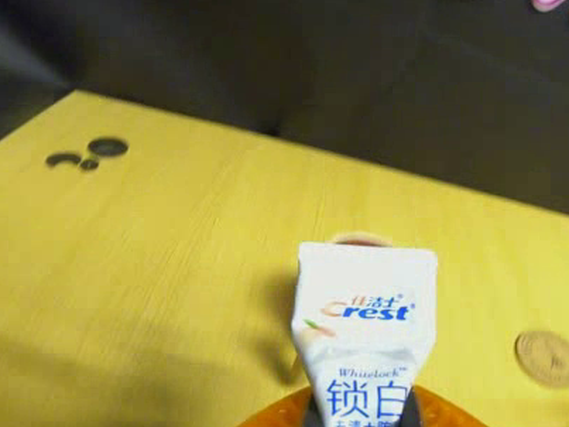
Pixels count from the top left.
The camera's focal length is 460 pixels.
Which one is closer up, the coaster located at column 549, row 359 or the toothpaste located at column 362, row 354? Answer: Looks like the toothpaste.
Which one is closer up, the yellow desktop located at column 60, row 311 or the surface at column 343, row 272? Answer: Looks like the surface at column 343, row 272.
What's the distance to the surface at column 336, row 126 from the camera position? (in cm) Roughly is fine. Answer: Close to 59 centimeters.
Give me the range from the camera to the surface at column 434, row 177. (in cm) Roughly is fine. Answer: Maybe 63 centimeters.
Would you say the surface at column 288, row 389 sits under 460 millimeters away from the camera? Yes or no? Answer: Yes
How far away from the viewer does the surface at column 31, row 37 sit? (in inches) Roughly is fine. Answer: It's 21 inches away.
